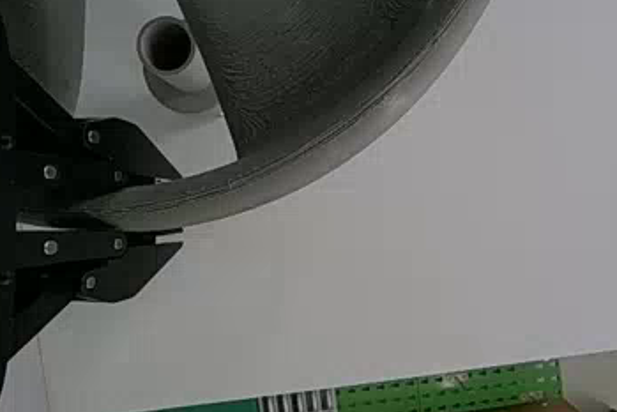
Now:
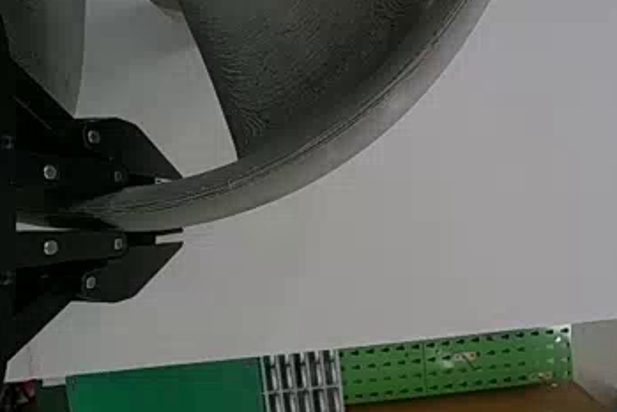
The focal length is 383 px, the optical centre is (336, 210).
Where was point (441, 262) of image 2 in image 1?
[418, 309]
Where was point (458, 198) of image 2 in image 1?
[431, 253]
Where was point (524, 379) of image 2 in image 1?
[516, 399]
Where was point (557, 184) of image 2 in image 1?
[517, 238]
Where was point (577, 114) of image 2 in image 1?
[532, 177]
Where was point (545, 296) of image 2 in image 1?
[511, 336]
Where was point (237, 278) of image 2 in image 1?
[238, 327]
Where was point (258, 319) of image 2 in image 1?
[257, 363]
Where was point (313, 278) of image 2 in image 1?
[306, 326]
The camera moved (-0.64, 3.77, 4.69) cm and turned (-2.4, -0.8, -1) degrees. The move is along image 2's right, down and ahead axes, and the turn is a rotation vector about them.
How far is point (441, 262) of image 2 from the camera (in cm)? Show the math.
In image 1: (418, 309)
Lens distortion: small
Without the rotation = (418, 309) rotated by (2.4, 0.8, 1) degrees = (421, 294)
Parallax in y = 294 - 262 = 32 px
Pixels from centre = 294 - 210 = 84 px
Depth = (focal length * move down - pixels from centre * move ahead) / parallax = (383 * 3.77 - 84 * 4.69) / 32 = (1443.91 - 393.96) / 32 = 1049.95 / 32 = 32.8 cm
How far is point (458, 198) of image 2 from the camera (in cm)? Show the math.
In image 1: (431, 253)
Lens distortion: small
Without the rotation = (431, 253) rotated by (2.4, 0.8, 1) degrees = (436, 239)
Parallax in y = 239 - 198 = 41 px
Pixels from centre = 239 - 210 = 29 px
Depth = (focal length * move down - pixels from centre * move ahead) / parallax = (383 * 3.77 - 29 * 4.69) / 41 = (1443.91 - 136.01) / 41 = 1307.9 / 41 = 31.9 cm
